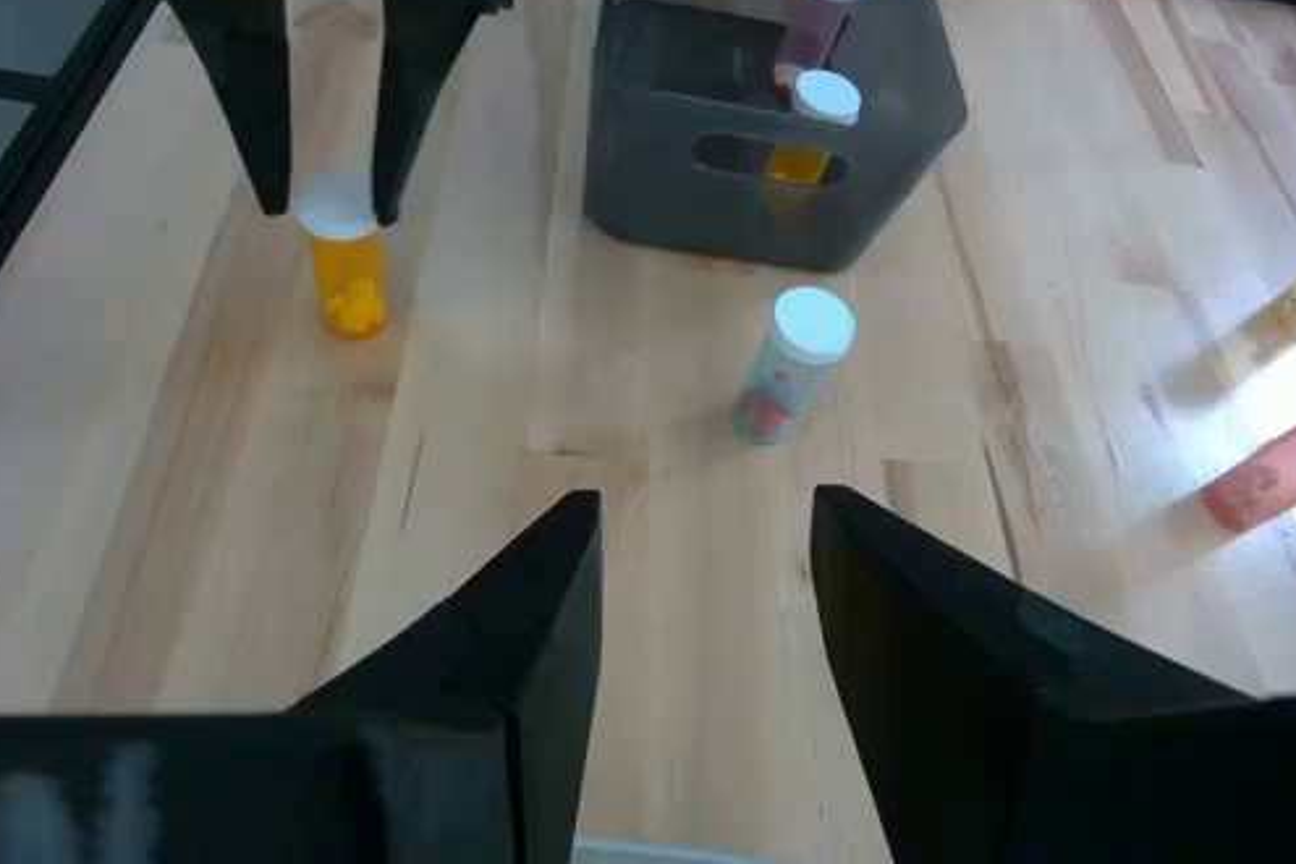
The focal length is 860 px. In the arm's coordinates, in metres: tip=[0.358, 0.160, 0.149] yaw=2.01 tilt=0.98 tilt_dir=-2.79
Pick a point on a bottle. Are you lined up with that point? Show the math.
Bottle: pixel (346, 268)
Spot straight below the gripper: (607, 776)
Gap right in the picture: about -0.092 m
Gap up in the picture: about 0.140 m
Picture right, in the arm's axes = (cos(yaw), sin(yaw)) = (cos(2.01), sin(2.01)) = (-0.425, 0.905)
Picture up, in the arm's axes = (-sin(yaw), cos(yaw)) = (-0.905, -0.425)
Move = gap right * picture right + gap up * picture up = -0.092 * (-0.425, 0.905) + 0.140 * (-0.905, -0.425) = (-0.088, -0.143) m
Target = tip + move = (0.358, 0.160) + (-0.088, -0.143) = (0.270, 0.017) m
Distance to move = sqrt((-0.088)^2 + (-0.143)^2) = 0.168 m
Lined up (within 0.02 m)? 0.168 >= 0.02, so no
